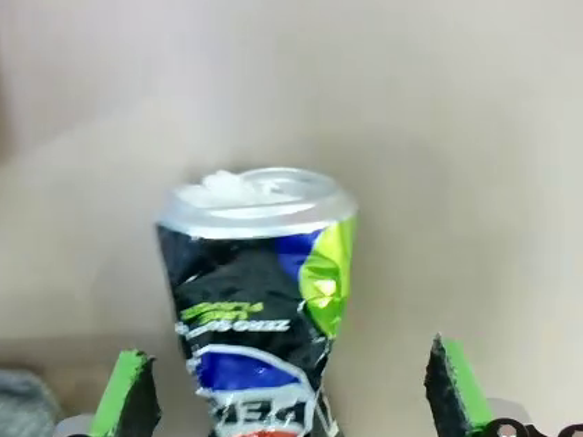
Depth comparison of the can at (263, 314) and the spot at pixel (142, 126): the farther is the spot at pixel (142, 126).
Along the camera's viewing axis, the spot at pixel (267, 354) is 13.6 cm out.
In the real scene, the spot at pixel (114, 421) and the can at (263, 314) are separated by 4.7 cm, point to point.
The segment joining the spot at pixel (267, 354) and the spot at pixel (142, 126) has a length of 8.6 cm.
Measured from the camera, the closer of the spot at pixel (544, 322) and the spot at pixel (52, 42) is the spot at pixel (52, 42).
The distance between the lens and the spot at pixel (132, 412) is 12.1 cm.
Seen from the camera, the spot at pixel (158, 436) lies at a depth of 20.0 cm.
